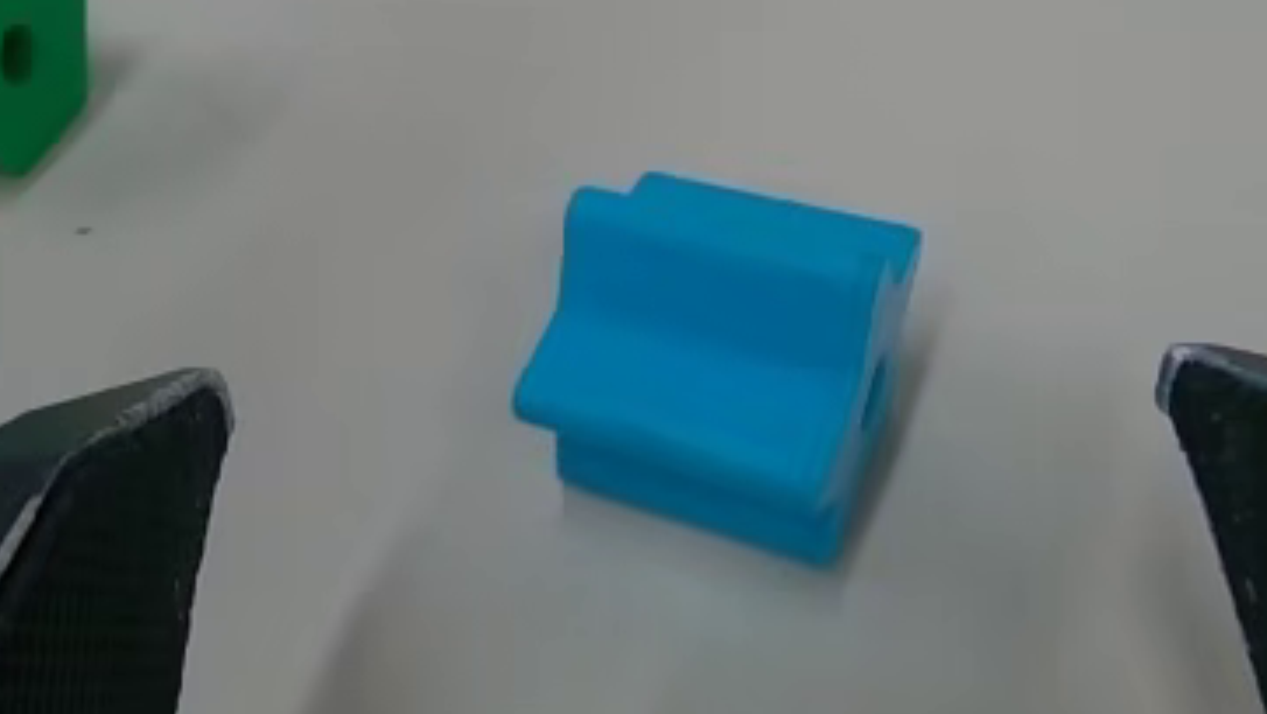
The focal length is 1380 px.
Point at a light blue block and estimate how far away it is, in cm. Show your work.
Location: (719, 362)
Opposite edges: (668, 512), (761, 196)
Apparent size = √((761 - 668)² + (512 - 196)²) = 329 px
Physical size ≈ 3.2 cm
Depth = focal length · physical size / apparent size = 1380 · 3.2 / 329 = 13.4 cm
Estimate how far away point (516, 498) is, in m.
0.138
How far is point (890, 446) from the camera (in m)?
0.138
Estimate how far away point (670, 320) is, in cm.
12.6
